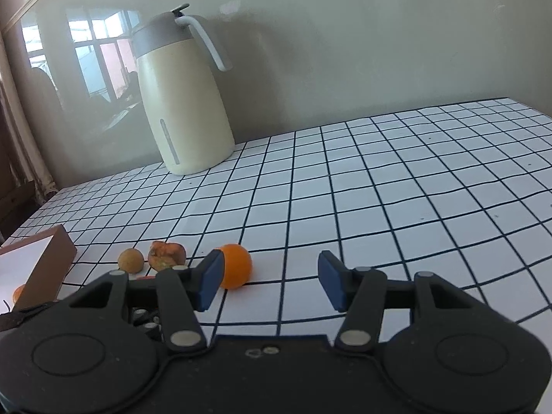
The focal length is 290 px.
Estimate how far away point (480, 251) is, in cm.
17.8
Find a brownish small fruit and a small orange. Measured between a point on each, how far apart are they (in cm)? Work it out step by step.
Brownish small fruit: at (131, 259), depth ≈ 26.0 cm
Small orange: at (238, 263), depth ≈ 21.4 cm
Offset in the image plane ≈ 11.8 cm
Depth offset = 26.0 − 21.4 = 4.6 cm
Straight-line distance = √(offset in the image plane² + depth offset²) = √(11.8² + 4.6²) = 12.7 cm
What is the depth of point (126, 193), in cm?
48.0
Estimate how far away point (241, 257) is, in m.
0.218
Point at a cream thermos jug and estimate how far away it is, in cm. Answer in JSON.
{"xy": [185, 110], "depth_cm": 42.6}
